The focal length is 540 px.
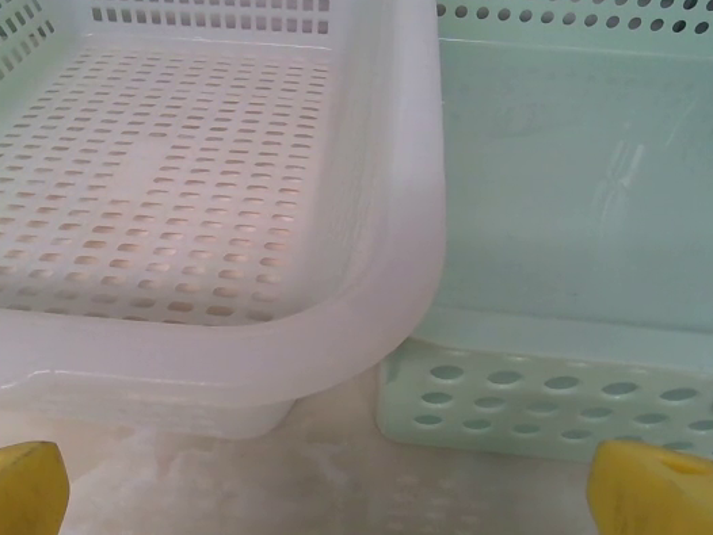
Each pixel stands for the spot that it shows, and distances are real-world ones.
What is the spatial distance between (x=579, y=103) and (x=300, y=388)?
313mm

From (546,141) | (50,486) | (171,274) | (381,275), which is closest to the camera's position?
(50,486)

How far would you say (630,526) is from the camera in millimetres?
85

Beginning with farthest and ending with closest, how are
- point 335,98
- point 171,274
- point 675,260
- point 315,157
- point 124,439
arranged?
1. point 335,98
2. point 315,157
3. point 675,260
4. point 171,274
5. point 124,439

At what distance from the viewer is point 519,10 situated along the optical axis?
1.219 ft

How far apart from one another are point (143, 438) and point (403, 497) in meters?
0.090

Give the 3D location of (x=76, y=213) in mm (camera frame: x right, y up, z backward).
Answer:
(-134, 26, -248)

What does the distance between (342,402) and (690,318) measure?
152 millimetres

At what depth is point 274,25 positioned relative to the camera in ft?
1.188

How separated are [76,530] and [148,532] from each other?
22 millimetres

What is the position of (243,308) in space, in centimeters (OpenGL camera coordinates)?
(-4.6, -1.7, -21.6)

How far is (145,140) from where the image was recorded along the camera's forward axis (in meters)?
0.290

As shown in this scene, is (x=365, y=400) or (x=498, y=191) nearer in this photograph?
(x=365, y=400)

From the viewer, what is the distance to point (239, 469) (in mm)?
173

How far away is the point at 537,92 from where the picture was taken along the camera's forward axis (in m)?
0.348

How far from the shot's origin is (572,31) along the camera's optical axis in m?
0.388

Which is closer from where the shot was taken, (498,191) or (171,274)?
(171,274)

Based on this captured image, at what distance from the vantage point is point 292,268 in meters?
0.233

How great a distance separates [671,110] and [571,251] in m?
0.169

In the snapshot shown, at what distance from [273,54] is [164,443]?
27.8 cm

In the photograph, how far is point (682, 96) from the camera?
36.0cm

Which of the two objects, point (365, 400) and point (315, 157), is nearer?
point (365, 400)

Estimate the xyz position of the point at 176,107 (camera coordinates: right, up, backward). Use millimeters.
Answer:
(-108, 96, -315)
